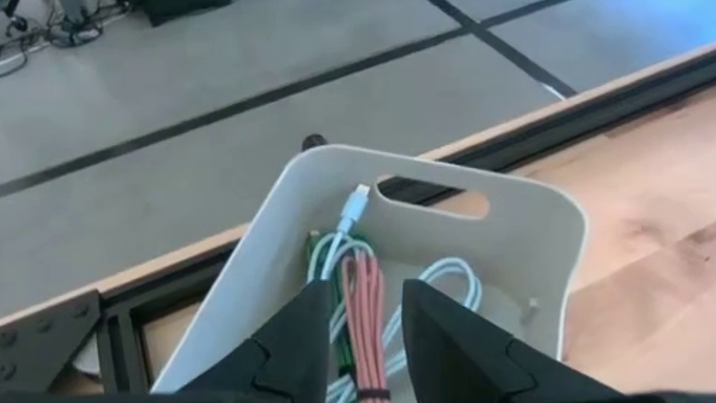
### Find the distance between the white bin @ 537,268 and pixel 23,19. (in feet) No need to be exact.
11 ft

### what is distance between pixel 352,2 and pixel 217,63
(in feet) No need to be exact.
3 ft

### Estimate how far from the lens pixel 23,19 is. (in feet) No need to be exact.
8 ft

### How far is pixel 506,46 from pixel 441,143, in feet? No need to be exact.
2 ft

### Report the depth value at pixel 352,2. (in feet) No need to be exact.
8 ft

### Pixel 406,42 farther than the white bin @ 537,268 by, in feet? No need to be exact.
6 ft

### Estimate the distance between the camera and pixel 217,63. (in feet) No need to be exact.
7 ft

